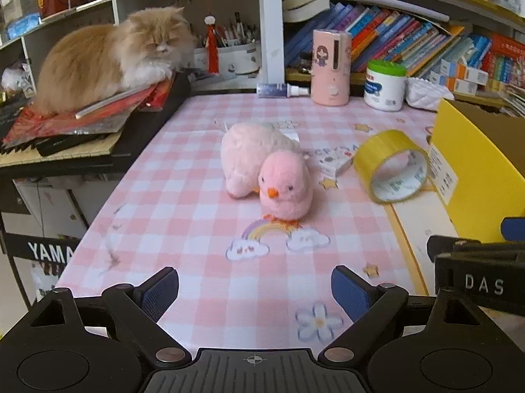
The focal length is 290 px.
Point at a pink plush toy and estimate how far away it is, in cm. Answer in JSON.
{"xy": [285, 184], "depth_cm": 25.9}
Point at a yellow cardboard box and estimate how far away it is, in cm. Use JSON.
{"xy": [495, 167], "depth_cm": 20.8}
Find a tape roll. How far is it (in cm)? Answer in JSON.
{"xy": [380, 148], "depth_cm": 29.5}
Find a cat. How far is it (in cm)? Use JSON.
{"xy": [99, 61], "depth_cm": 50.0}
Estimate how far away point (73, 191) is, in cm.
98.2
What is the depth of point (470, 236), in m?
0.252
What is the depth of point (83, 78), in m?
0.487
